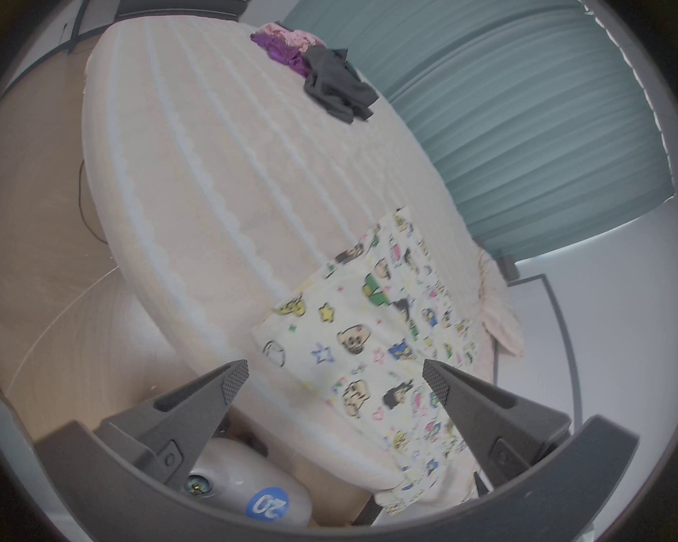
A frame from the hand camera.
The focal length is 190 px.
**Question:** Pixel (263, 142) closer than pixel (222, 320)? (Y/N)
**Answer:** N

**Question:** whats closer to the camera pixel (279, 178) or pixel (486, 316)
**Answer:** Pixel (279, 178)

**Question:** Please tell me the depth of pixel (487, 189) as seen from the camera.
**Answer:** Approx. 117.1 cm

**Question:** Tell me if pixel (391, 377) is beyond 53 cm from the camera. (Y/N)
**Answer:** N

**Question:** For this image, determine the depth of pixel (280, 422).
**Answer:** Approx. 15.1 cm

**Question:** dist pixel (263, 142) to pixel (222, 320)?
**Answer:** Approx. 24.1 cm

